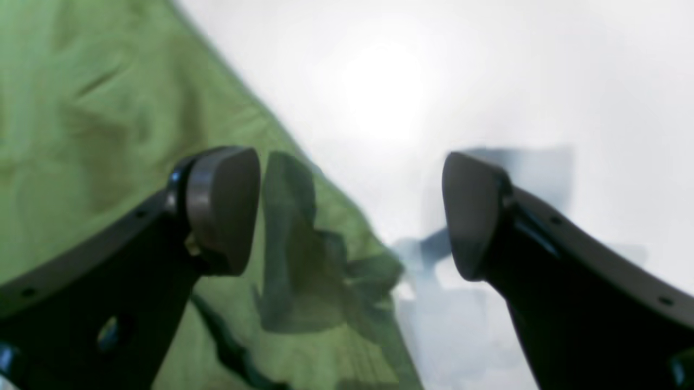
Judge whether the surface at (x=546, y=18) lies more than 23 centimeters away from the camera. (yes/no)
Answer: No.
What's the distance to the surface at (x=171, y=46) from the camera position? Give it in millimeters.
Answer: The depth is 152 millimeters.
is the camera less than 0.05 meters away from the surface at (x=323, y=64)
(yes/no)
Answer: No.
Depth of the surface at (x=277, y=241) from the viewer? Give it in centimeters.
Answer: Depth: 15.5 centimeters.
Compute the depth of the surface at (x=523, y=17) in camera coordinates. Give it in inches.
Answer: That's 4.5 inches.
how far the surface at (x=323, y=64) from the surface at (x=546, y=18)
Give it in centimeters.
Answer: approx 9.0 centimeters
